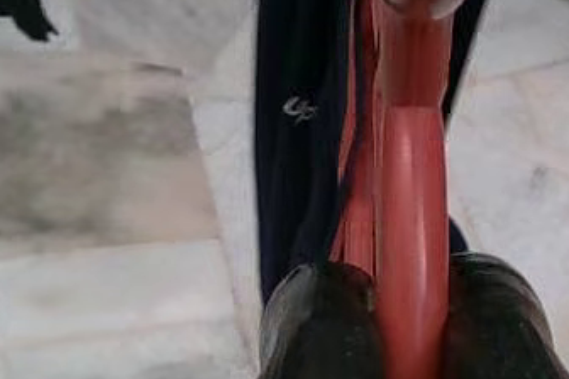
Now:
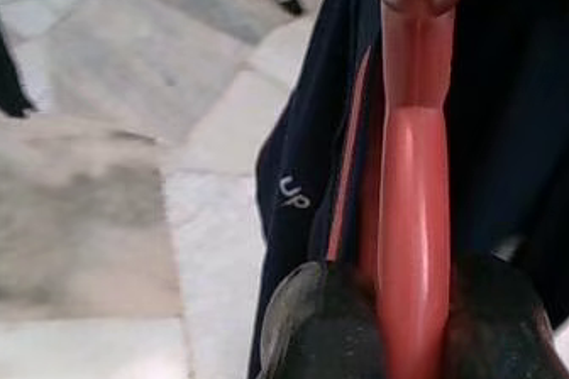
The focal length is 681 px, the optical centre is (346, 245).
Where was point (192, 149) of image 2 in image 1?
[217, 78]
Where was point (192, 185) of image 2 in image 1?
[220, 112]
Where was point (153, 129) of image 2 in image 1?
[178, 60]
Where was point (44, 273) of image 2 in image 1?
[87, 204]
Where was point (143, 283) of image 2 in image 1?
[181, 208]
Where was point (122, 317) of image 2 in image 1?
[164, 241]
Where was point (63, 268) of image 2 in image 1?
[104, 198]
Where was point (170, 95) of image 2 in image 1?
[192, 26]
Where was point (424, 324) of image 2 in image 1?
moved
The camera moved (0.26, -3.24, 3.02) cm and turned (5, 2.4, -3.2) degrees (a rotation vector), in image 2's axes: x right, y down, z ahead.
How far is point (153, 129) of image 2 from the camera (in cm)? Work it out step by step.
Same point in image 1: (178, 60)
Lens distortion: small
With the camera's turn undone = (178, 60) rotated by (-5, -2.4, 3.2) degrees = (160, 111)
Parallax in y = 111 - 129 = -18 px
Pixels from centre = 111 - 245 = -134 px
Depth = (focal length * move down - pixels from centre * move ahead) / parallax = (681 * (-3.24) - (-134) * 3.02) / (-18) = (-2206.44 - (-404.68)) / (-18) = -1801.76 / (-18) = 100.1 cm
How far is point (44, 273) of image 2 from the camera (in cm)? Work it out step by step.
Same point in image 1: (87, 204)
Lens distortion: small
With the camera's turn undone = (87, 204) rotated by (-5, -2.4, 3.2) degrees = (56, 248)
Parallax in y = 248 - 273 = -25 px
Pixels from centre = 248 - 245 = 3 px
Depth = (focal length * move down - pixels from centre * move ahead) / parallax = (681 * (-3.24) - 3 * 3.02) / (-25) = (-2206.44 - 9.06) / (-25) = -2215.5 / (-25) = 88.6 cm
